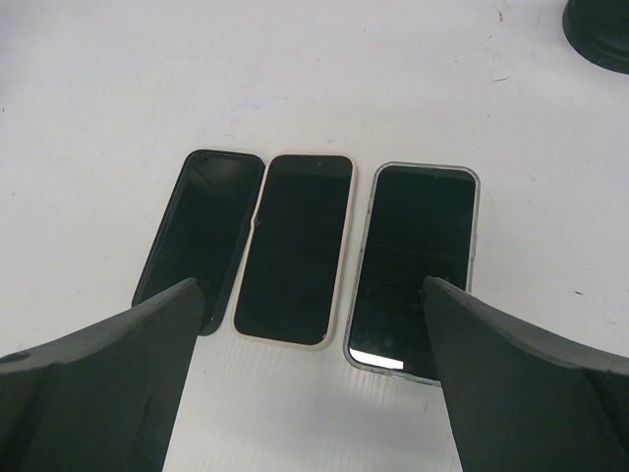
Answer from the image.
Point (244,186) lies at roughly three hundred nine millimetres from the camera.
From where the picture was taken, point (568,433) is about sixty-five millimetres away.
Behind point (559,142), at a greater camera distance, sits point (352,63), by sixty-eight millimetres.
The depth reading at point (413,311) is two hundred forty-eight millimetres.
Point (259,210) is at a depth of two hundred ninety-nine millimetres.
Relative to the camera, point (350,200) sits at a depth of two hundred eighty-five millimetres.
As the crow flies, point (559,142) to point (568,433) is two hundred seventy-one millimetres.
